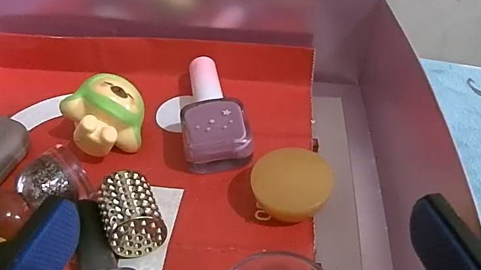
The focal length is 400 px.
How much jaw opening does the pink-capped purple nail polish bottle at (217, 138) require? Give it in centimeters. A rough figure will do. Somewhere near 3 centimetres.
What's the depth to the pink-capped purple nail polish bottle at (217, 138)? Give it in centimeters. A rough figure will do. It's about 20 centimetres away.
